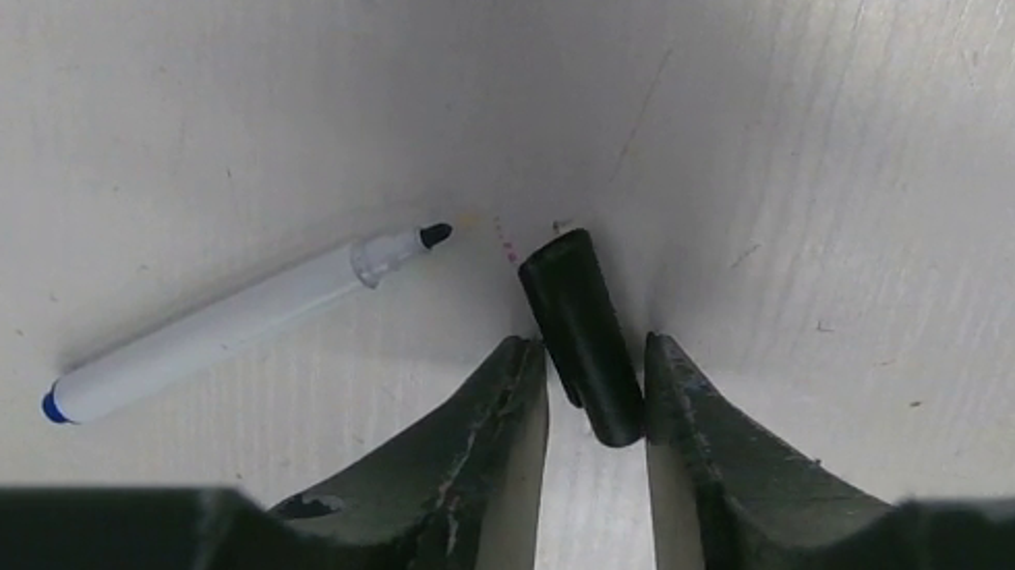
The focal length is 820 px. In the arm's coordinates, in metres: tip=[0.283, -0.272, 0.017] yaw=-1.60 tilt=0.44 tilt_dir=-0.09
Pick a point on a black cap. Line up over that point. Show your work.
Black cap: pixel (578, 320)
Where the gripper would land: (593, 353)
Gap right in the image ≈ -0.003 m
Gap up in the image ≈ 0.009 m
Image right, in the arm's axes = (cos(yaw), sin(yaw)) = (cos(-1.60), sin(-1.60)) = (-0.029, -1.000)
Image up, in the arm's axes = (-sin(yaw), cos(yaw)) = (1.000, -0.029)
Move = gap right × image right + gap up × image up = -0.003 × (-0.029, -1.000) + 0.009 × (1.000, -0.029) = (0.009, 0.003) m
Target = tip + move = (0.283, -0.272) + (0.009, 0.003) = (0.292, -0.269) m
Length of the move = √(0.009² + 0.003²) = 0.009 m
Lined up to begin with (within 0.02 m)? 0.009 < 0.02, so yes
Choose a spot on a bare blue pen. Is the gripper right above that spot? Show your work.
Bare blue pen: pixel (243, 320)
Where the gripper would land: (593, 353)
Gap right in the image ≈ -0.062 m
Gap up in the image ≈ 0.008 m
Image right, in the arm's axes = (cos(yaw), sin(yaw)) = (cos(-1.60), sin(-1.60)) = (-0.029, -1.000)
Image up, in the arm's axes = (-sin(yaw), cos(yaw)) = (1.000, -0.029)
Move = gap right × image right + gap up × image up = -0.062 × (-0.029, -1.000) + 0.008 × (1.000, -0.029) = (0.010, 0.062) m
Target = tip + move = (0.283, -0.272) + (0.010, 0.062) = (0.293, -0.210) m
Length of the move = √(0.010² + 0.062²) = 0.063 m
Lined up (within 0.02 m)? 0.063 ≥ 0.02, so no
